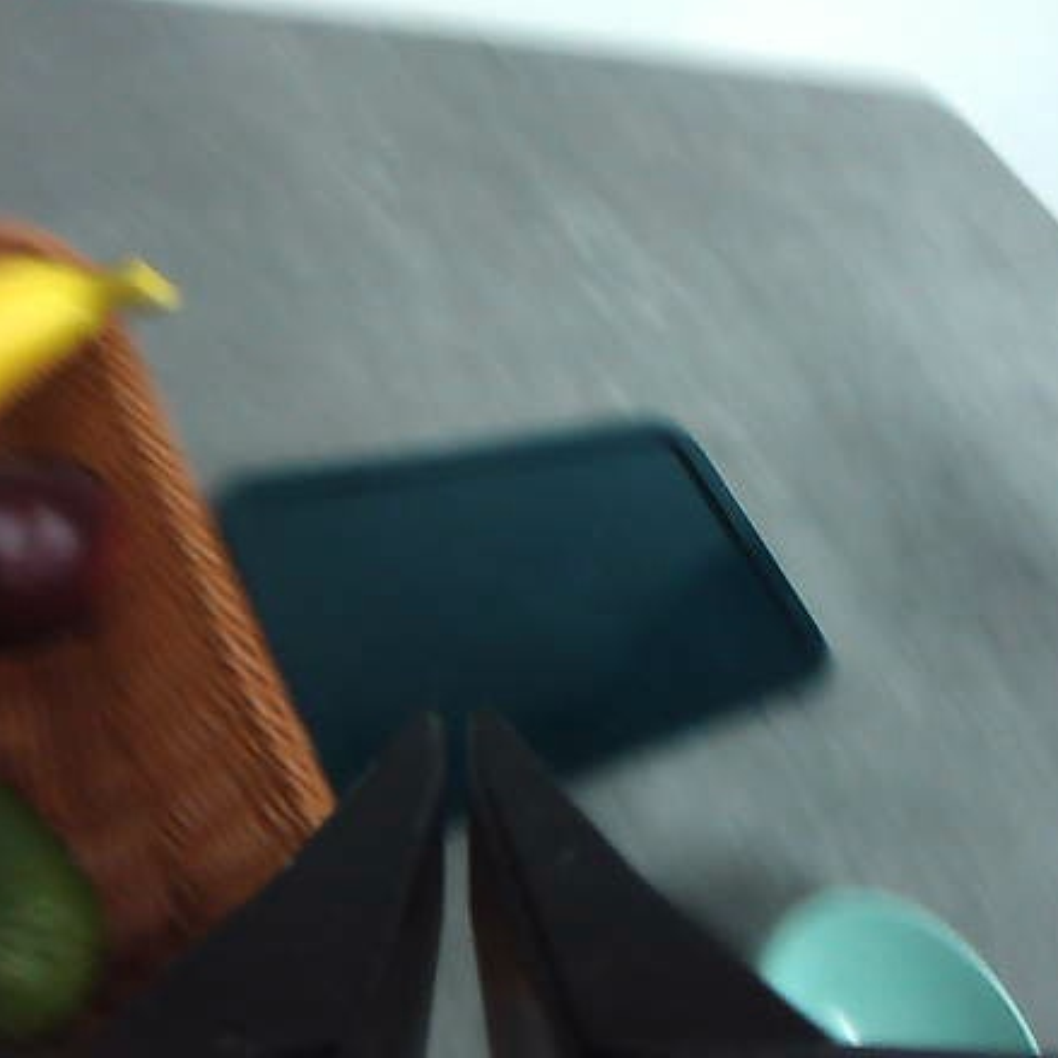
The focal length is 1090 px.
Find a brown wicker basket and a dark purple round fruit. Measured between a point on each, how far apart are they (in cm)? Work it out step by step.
Brown wicker basket: at (153, 733), depth ≈ 35.4 cm
Dark purple round fruit: at (1, 557), depth ≈ 32.3 cm
Gap in the image plane ≈ 6.9 cm
Depth gap = 35.4 - 32.3 = 3.1 cm
Total distance = √(gap in the image plane² + depth gap²) = √(6.9² + 3.1²) = 7.6 cm
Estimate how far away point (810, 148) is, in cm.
90.1
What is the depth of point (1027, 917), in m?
0.489
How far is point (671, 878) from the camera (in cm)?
42.7
